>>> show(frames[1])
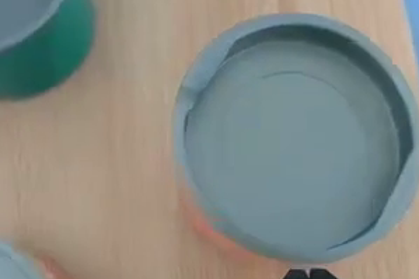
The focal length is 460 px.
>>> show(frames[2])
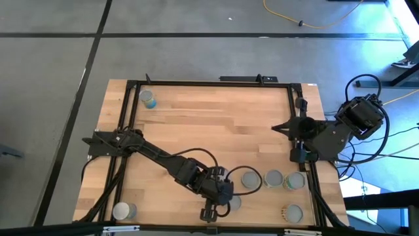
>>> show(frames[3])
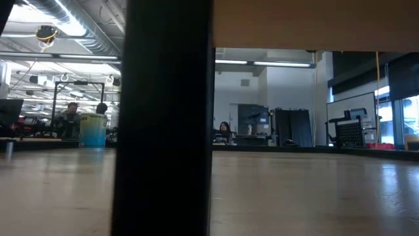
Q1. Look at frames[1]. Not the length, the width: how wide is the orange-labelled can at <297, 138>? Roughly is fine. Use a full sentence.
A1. The width of the orange-labelled can at <297, 138> is 0.07 meters.

